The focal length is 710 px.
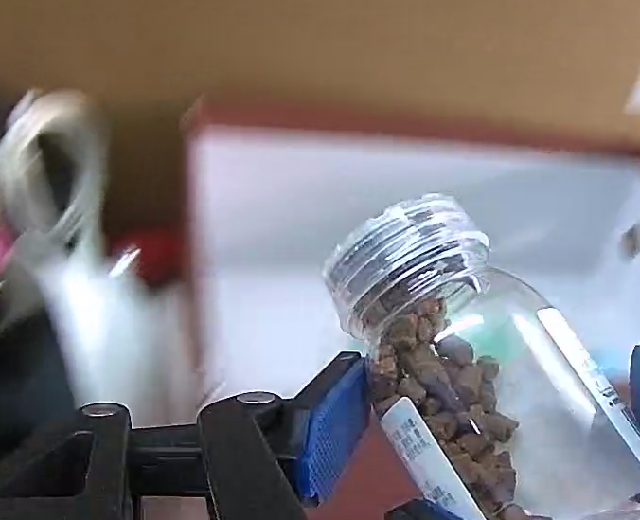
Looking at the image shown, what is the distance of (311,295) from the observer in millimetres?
423

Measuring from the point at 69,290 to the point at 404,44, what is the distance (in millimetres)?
215

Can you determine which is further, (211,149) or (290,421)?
(211,149)

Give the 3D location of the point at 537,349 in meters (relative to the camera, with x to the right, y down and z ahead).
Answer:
(0.041, 0.018, 0.130)

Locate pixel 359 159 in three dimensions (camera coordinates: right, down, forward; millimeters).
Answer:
(21, -55, 390)

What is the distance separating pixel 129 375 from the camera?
0.247 metres

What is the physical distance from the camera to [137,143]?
1.245 feet

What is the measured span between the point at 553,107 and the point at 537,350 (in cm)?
30.2

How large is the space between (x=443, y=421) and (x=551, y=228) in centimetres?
35.0

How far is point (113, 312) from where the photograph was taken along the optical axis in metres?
0.255

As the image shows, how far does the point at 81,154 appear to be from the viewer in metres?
0.362

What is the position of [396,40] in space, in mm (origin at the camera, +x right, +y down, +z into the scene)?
(38, -115, 356)

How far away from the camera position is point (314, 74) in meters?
0.365

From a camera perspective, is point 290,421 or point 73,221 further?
point 73,221

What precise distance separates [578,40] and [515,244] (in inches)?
5.74

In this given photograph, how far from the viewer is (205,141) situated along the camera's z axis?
1.193 ft

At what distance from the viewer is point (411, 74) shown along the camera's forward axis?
371 mm

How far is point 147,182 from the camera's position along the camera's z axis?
39.7 cm

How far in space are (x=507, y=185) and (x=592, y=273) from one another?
0.370 ft

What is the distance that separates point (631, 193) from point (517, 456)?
1.198 feet
